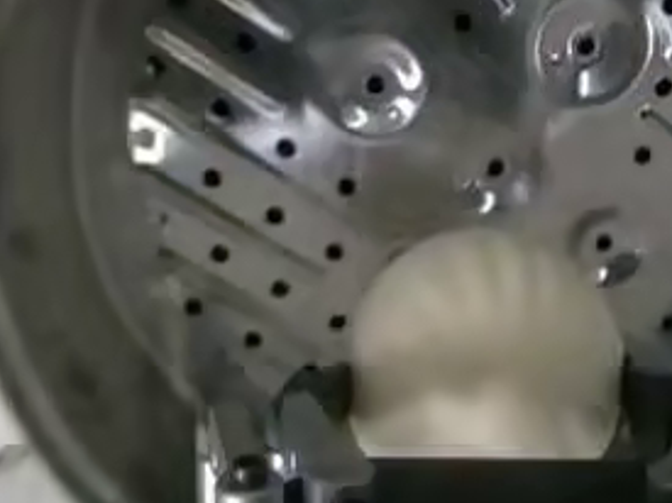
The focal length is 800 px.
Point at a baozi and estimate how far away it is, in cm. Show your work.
Pixel: (482, 340)
Opposite edges: (352, 340), (620, 346)
Size in the image = √((620 − 352)² + (346 − 340)²) = 268 px
Real size ≈ 7.8 cm
Distance = focal length × real size / size in the image = 800 × 7.8 / 268 = 23.3 cm
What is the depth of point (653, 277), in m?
0.300
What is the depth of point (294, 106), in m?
0.268
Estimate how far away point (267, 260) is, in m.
0.286
